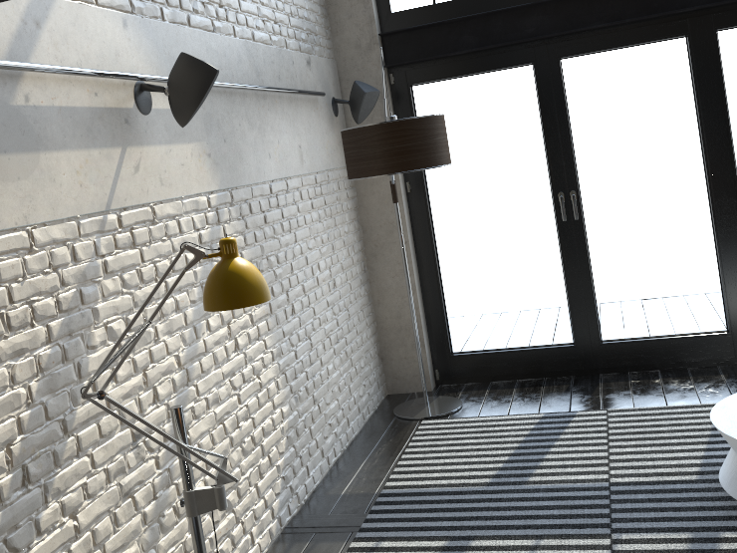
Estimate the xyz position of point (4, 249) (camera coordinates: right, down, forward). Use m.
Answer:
(-1.11, -0.08, 2.62)

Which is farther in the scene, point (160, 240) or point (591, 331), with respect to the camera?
point (591, 331)

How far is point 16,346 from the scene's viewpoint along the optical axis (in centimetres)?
264

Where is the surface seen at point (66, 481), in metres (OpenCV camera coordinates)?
(-0.96, 0.65, 2.83)

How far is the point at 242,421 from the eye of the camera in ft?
13.7

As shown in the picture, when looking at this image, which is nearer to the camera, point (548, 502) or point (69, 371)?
point (69, 371)

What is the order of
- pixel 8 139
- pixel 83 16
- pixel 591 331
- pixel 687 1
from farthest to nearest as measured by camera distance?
pixel 591 331 → pixel 687 1 → pixel 83 16 → pixel 8 139

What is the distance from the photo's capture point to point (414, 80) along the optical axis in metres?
6.38

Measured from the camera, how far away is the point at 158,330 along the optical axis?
348 centimetres

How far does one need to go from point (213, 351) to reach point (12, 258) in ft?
4.60

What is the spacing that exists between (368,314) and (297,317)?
1.50m

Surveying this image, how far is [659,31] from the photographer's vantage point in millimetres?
5918

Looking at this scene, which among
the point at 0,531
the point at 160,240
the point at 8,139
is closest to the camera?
the point at 0,531

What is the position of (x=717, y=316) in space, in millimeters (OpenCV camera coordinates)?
(2909, 320, 7630)

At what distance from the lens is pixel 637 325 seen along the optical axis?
772 centimetres

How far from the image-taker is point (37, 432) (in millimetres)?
2709

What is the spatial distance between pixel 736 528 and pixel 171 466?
234cm

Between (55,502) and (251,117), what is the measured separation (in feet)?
8.10

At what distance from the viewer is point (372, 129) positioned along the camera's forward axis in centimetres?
441

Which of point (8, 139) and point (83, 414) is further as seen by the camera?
point (83, 414)

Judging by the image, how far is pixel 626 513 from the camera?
416 centimetres

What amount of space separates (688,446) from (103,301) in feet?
10.6

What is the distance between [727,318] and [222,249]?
4582 mm
